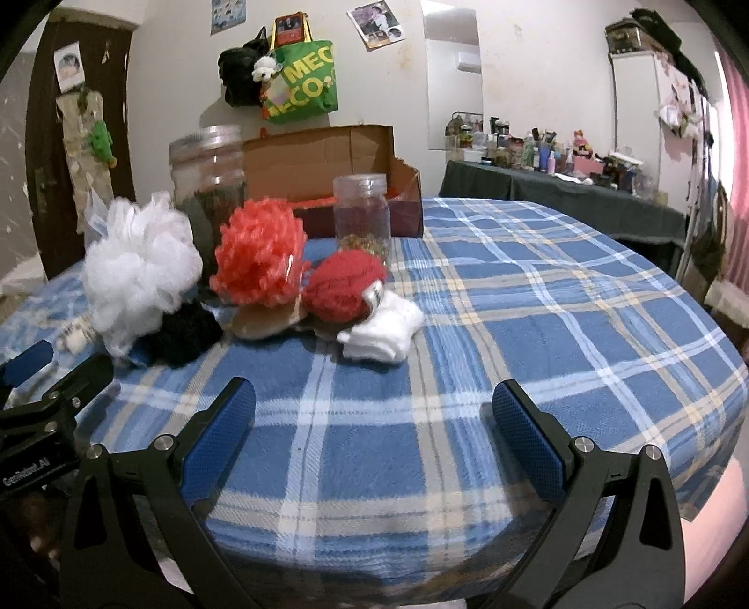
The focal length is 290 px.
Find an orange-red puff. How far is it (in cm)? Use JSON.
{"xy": [260, 253], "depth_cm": 12.6}
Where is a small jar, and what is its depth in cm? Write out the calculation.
Location: (360, 212)
Opposite edges: (334, 219), (390, 217)
Apparent span = sqrt((390 - 334)**2 + (219 - 217)**2) = 56 px
Real span ~ 4.2 cm
Depth = focal length * real span / apparent span = 290 * 4.2 / 56 = 21.8 cm
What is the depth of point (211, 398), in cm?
11.8
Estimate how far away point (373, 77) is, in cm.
109.4
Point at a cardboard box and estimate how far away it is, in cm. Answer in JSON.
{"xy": [327, 164], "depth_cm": 49.2}
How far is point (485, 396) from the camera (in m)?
0.115
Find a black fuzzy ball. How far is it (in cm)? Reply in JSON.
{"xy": [187, 333], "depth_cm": 13.5}
